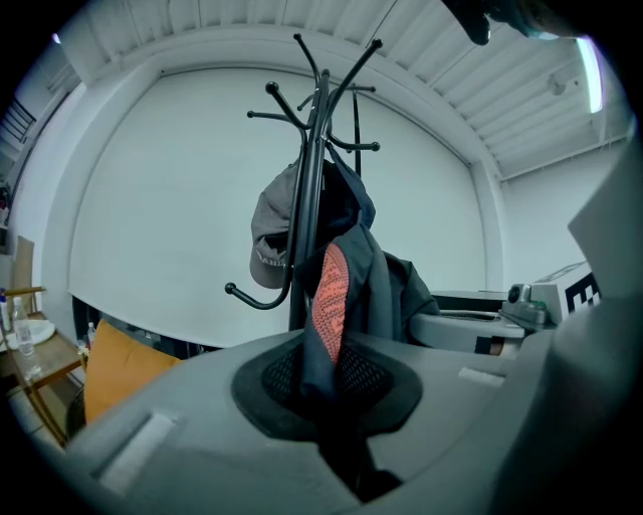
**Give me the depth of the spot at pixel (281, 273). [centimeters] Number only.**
29.5

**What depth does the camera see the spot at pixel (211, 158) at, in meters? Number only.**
0.537

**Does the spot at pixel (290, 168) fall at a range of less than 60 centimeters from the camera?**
yes

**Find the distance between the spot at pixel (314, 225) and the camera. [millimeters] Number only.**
225

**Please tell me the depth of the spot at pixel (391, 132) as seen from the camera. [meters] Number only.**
0.903

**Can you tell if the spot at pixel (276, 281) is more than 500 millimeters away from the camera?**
no

